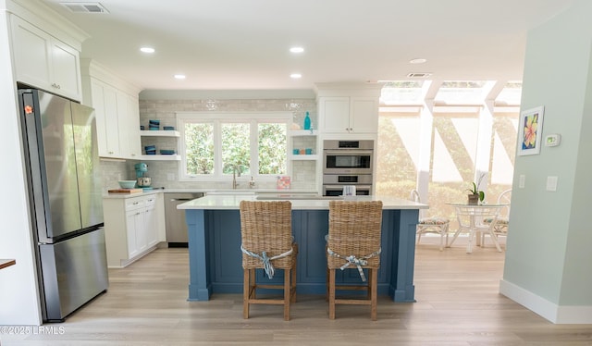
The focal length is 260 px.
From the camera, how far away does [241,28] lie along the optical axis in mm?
2293

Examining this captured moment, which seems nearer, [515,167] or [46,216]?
[46,216]

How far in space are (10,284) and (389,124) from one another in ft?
16.3

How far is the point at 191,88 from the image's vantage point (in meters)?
4.35

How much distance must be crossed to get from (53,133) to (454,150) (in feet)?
17.5

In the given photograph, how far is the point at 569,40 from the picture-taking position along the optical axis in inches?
79.8

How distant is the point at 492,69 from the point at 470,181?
6.51 feet

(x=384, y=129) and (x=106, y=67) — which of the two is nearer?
(x=106, y=67)

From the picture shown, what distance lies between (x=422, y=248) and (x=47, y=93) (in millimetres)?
4861

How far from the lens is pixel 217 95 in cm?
449

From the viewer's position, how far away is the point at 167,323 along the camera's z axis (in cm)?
214

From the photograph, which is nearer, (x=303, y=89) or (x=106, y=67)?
(x=106, y=67)

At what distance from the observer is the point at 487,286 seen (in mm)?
2830

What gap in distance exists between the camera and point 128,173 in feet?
14.3

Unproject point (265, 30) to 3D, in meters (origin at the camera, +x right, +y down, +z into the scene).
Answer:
(-0.28, -1.30, 2.34)

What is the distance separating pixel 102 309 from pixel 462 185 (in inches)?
208

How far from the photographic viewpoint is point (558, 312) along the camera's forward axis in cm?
210

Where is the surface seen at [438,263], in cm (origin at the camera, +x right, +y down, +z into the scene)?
(196, 124, 351)

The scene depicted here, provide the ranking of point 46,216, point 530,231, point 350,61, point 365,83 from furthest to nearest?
1. point 365,83
2. point 350,61
3. point 530,231
4. point 46,216

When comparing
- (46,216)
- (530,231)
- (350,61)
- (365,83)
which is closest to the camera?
(46,216)

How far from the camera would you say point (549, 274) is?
7.07 ft

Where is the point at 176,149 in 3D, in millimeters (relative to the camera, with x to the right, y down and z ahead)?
(-2134, -420, 4555)

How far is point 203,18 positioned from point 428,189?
4.21m
